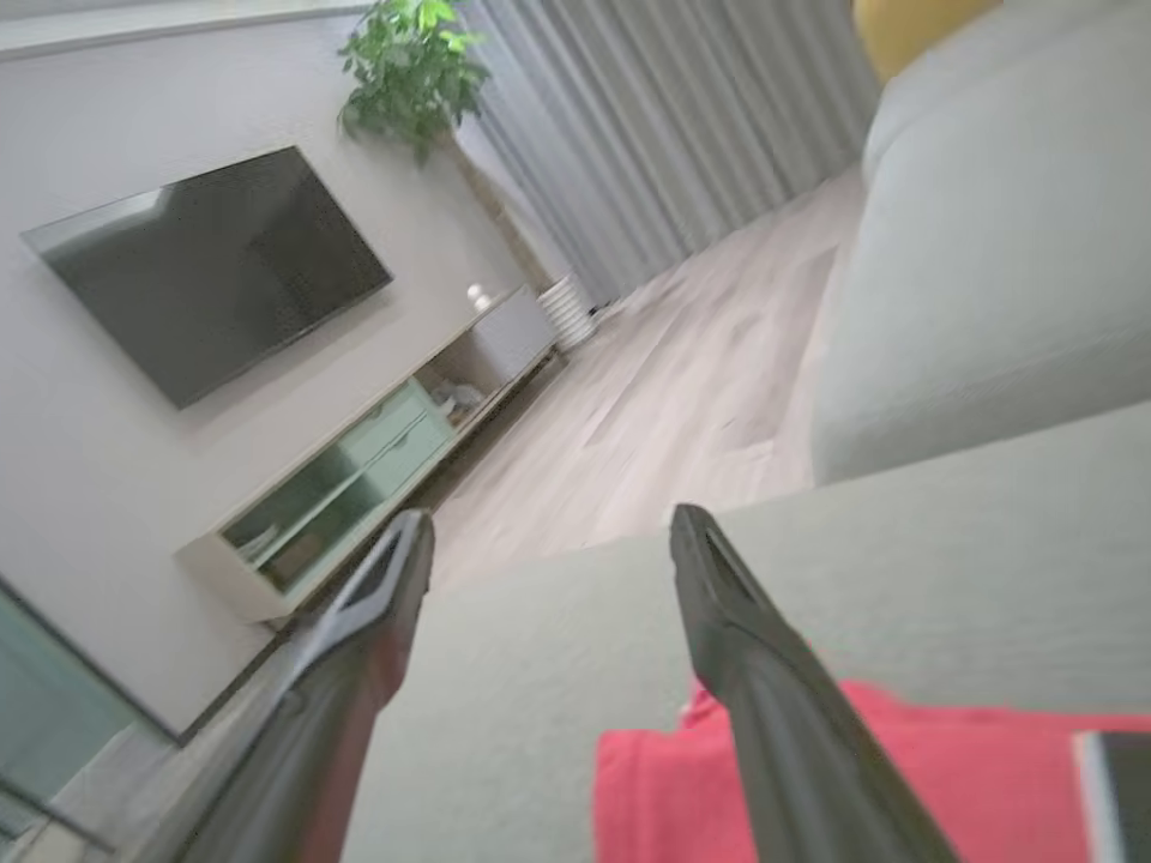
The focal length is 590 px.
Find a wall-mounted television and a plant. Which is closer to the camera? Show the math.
Wall-mounted television: at (226, 259), depth ≈ 226.4 cm
Plant: at (413, 67), depth ≈ 281.7 cm
Comparison: 226.4 < 281.7
Closer to the camera: wall-mounted television
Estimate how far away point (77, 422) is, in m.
1.843
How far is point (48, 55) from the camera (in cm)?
204.2
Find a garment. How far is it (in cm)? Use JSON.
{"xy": [1047, 786], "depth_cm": 13.0}
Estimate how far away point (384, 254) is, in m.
2.895
